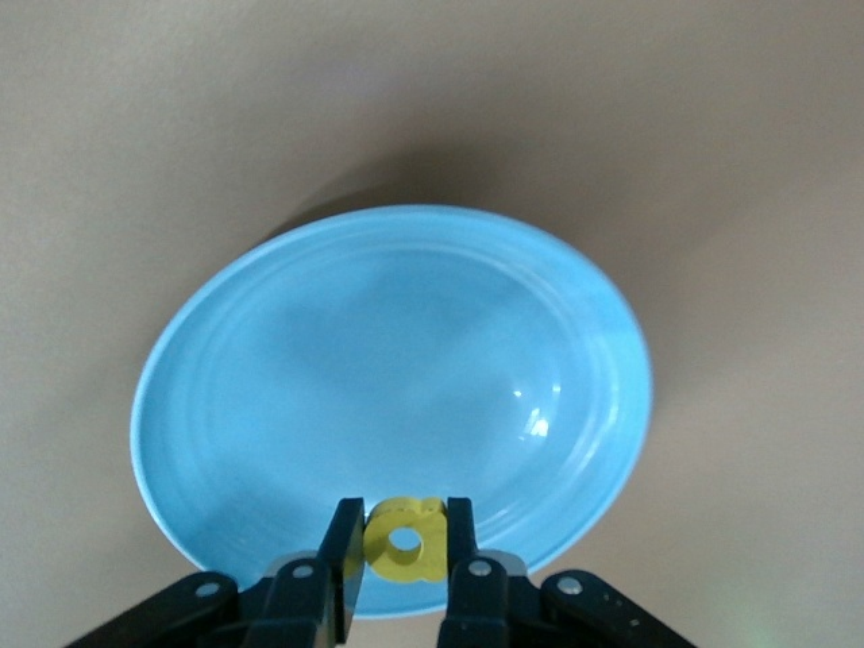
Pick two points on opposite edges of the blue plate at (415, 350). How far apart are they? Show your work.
Physical span ≈ 18.8 cm
Edges: (134, 407), (649, 377)
Span in the image = sqrt((649 - 134)^2 + (407 - 377)^2) = 516 px
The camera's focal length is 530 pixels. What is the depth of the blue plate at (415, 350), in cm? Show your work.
Distance from the camera = focal length * physical span / span in the image = 530 * 18.8 / 516 = 19.3 cm
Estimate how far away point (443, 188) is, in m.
0.19
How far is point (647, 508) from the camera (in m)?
0.29
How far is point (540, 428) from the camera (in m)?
0.23
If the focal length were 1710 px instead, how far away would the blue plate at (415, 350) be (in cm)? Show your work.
Distance from the camera = focal length * physical span / span in the image = 1710 * 18.8 / 516 = 62.3 cm
